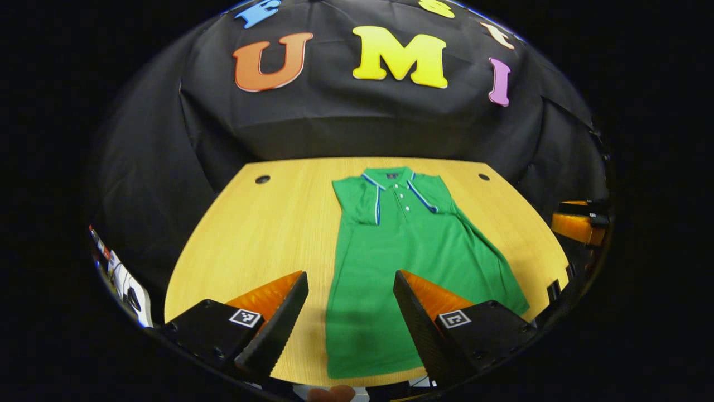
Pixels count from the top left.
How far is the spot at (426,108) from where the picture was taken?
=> 52.1 cm
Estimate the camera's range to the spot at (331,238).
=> 35.0 cm
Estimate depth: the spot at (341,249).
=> 32.5 cm
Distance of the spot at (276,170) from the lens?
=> 58.8 cm
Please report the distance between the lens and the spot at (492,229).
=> 36.2 cm
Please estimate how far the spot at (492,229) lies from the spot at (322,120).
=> 65.4 cm
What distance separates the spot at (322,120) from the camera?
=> 55.7 cm
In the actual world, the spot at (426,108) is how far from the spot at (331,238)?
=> 58.7 cm
